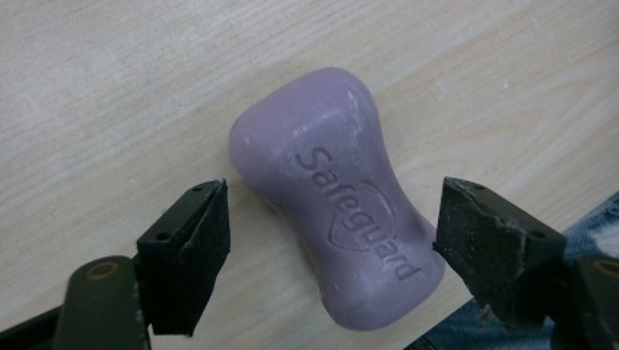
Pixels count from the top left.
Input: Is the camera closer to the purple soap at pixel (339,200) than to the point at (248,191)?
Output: Yep
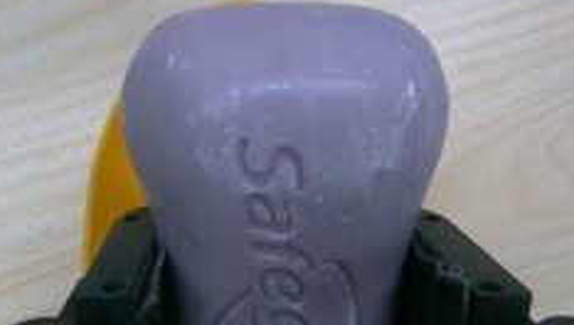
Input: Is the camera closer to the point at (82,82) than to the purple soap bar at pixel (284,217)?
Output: Nope
